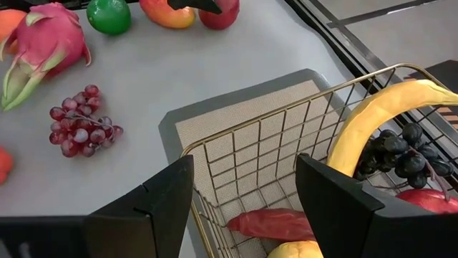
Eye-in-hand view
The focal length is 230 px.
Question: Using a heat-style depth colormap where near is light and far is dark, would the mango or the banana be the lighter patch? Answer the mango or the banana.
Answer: the banana

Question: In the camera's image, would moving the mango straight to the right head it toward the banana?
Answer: yes

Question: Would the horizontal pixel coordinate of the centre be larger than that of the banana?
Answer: no

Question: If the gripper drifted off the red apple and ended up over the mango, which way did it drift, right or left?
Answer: left

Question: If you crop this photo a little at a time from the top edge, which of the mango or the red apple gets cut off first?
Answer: the mango

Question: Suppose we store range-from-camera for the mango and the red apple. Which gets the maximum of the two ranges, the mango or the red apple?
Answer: the mango

